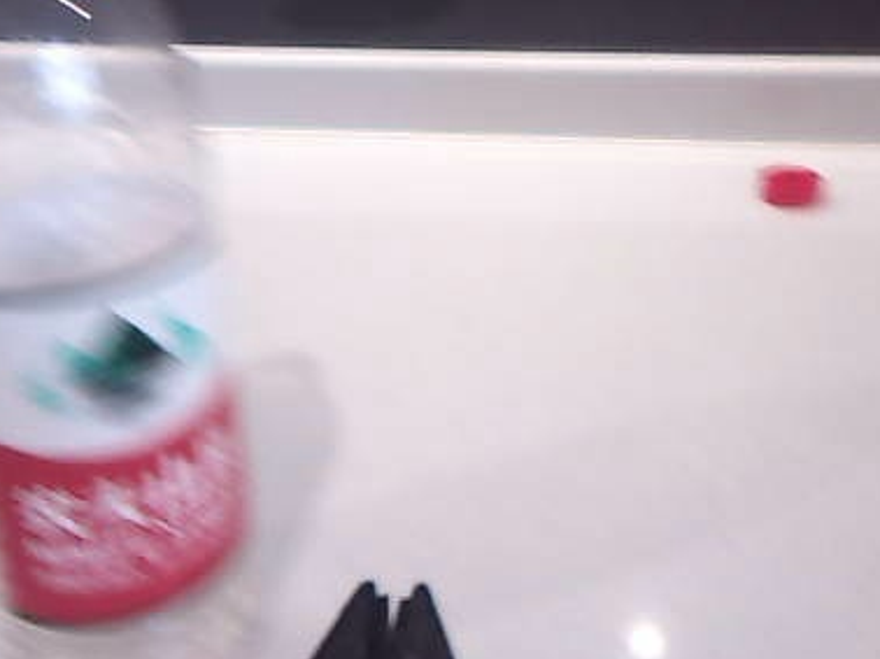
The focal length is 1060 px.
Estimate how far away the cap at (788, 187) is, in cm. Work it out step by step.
Real size ≈ 3.7 cm
Edges: (757, 187), (827, 187)
Size in pixels = 827 - 757 = 70 px
Depth = focal length · real size / size in pixels = 1060 · 3.7 / 70 = 56.0 cm
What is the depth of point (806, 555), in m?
0.326
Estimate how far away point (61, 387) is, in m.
0.226
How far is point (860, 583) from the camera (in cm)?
31.5
